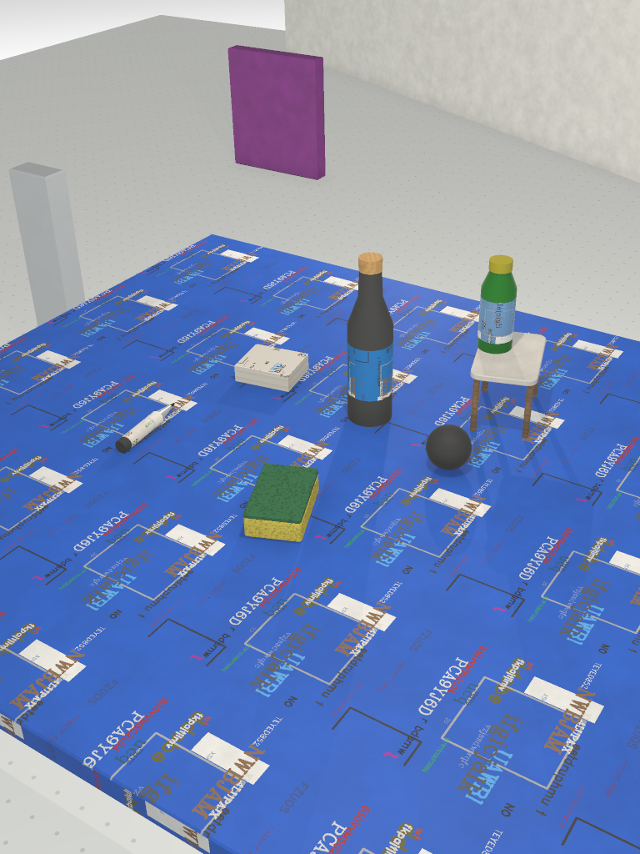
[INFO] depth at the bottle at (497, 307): 4 feet
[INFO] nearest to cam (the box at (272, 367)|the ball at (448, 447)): The ball
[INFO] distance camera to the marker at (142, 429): 4 feet
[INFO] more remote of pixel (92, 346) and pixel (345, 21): Pixel (345, 21)
